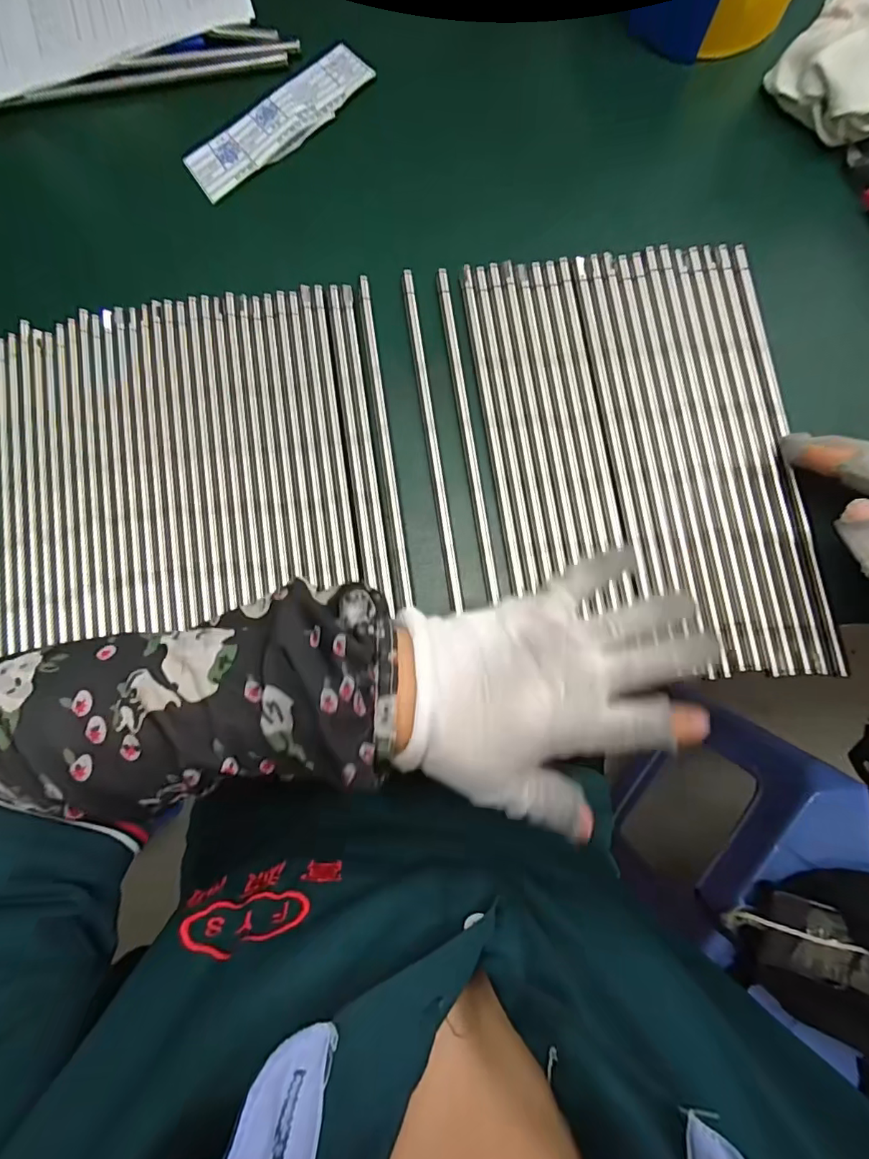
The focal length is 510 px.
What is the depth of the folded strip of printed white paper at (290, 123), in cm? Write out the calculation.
Edge pixels: (197, 185), (364, 62)
Physical span: about 13.5 cm
Span in pixels = sqrt((364 - 197)^2 + (185 - 62)^2) = 207 px
Depth = focal length * physical span / span in pixels = 510 * 13.5 / 207 = 33.3 cm
